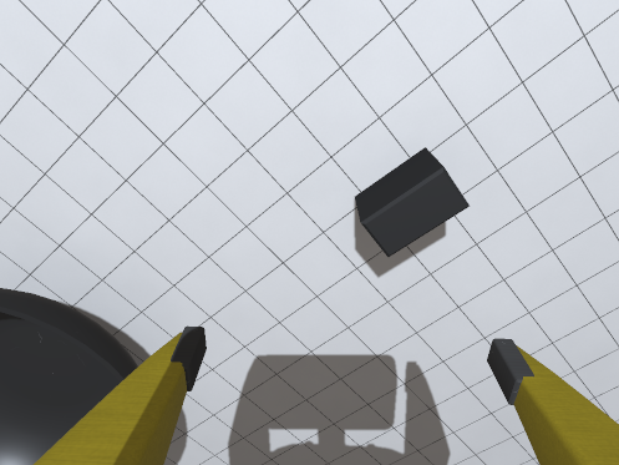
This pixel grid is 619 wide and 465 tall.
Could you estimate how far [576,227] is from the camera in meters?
0.206

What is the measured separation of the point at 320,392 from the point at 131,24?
219 millimetres

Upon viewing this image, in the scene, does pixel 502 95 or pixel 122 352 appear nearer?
pixel 502 95

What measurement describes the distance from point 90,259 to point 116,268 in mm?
14

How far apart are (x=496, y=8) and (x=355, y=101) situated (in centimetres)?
6.5

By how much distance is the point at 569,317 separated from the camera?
0.229 m

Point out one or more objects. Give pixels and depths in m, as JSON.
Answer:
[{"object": "bowl", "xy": [42, 374], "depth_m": 0.249}, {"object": "block", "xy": [409, 202], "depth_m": 0.166}]

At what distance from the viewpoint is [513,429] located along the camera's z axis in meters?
0.268

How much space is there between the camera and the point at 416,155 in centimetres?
18.8

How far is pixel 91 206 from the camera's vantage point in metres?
0.205

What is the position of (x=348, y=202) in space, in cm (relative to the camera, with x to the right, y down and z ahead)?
(1.9, -1.5, 20.2)

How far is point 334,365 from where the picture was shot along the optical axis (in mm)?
247

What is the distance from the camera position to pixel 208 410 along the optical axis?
26.5 cm

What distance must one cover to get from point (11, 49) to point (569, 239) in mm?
271

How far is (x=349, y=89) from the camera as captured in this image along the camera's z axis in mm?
179

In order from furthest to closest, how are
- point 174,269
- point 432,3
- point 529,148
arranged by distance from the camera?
point 174,269 > point 529,148 > point 432,3

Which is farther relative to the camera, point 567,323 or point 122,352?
point 567,323

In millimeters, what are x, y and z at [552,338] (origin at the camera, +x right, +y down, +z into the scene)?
(137, 60, 236)
